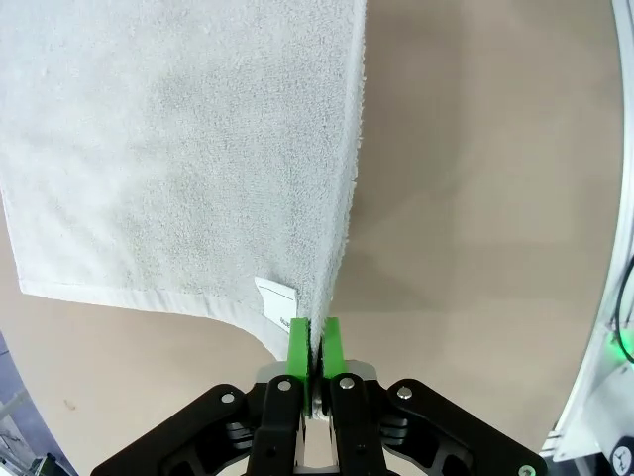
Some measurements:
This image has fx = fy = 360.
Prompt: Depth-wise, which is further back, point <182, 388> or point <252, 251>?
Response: Point <182, 388>

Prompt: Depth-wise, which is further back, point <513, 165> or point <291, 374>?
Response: Point <513, 165>

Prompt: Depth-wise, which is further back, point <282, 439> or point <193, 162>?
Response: Point <193, 162>

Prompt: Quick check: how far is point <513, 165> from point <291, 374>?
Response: ~0.157 m

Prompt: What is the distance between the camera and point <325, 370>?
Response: ~0.116 m

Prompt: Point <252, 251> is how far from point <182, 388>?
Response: ~0.143 m

